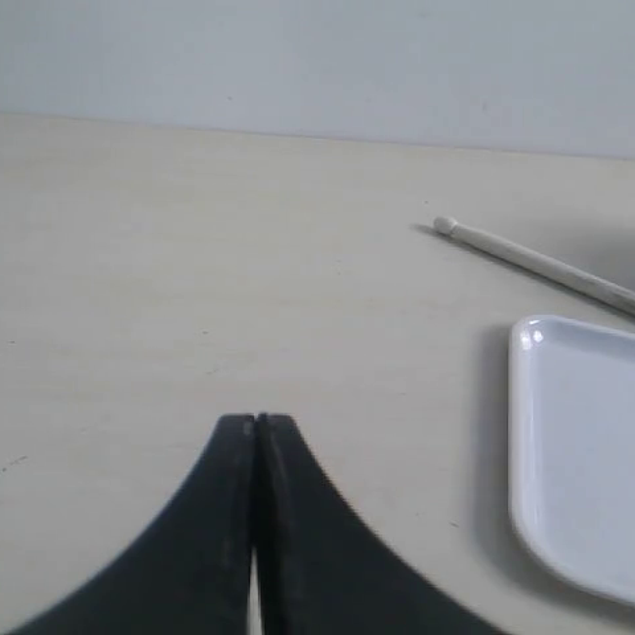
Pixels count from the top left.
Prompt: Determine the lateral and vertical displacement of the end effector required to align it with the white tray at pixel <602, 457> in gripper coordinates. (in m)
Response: 0.177 m to the right, 0.128 m down

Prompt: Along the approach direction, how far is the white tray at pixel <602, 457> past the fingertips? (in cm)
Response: 18.4 cm

